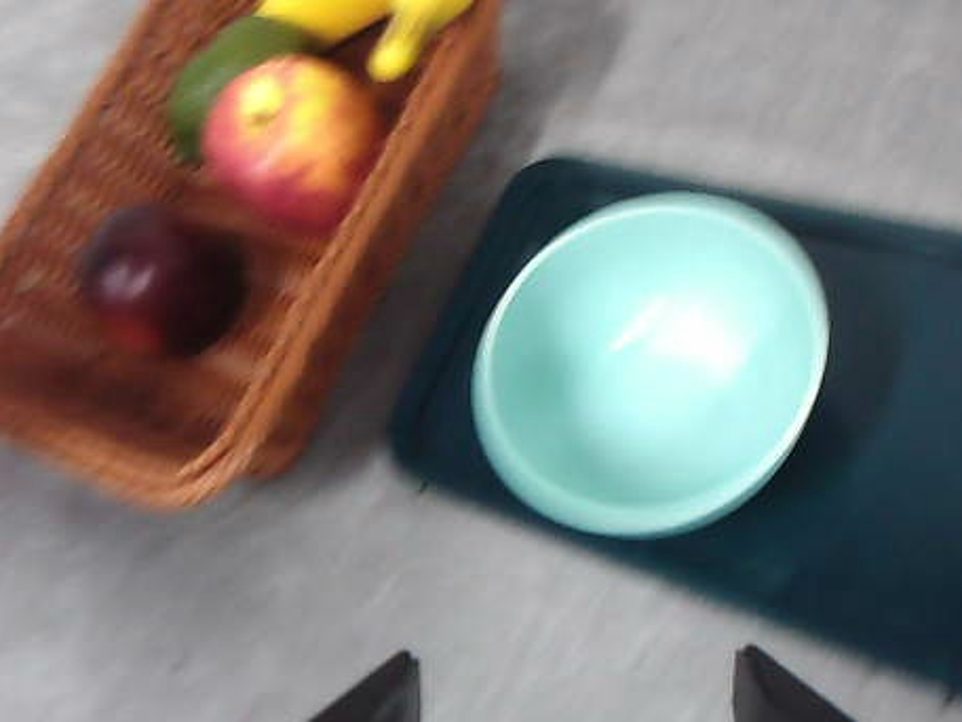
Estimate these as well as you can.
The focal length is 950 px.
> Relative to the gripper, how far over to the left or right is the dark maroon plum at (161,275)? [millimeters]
Left by 176 mm.
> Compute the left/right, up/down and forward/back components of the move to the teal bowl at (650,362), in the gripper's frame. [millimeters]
Right by 31 mm, down by 30 mm and forward by 257 mm.
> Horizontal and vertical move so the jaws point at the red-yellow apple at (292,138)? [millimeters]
Left by 115 mm and up by 51 mm.
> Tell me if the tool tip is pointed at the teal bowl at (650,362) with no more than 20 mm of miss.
No.
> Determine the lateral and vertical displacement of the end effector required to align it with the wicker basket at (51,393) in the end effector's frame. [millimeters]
Left by 243 mm and down by 64 mm.
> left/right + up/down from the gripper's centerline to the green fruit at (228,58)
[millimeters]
Left by 155 mm and up by 82 mm.
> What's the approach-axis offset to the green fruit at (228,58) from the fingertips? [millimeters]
362 mm.
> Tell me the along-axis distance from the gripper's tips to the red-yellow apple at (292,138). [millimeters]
308 mm.
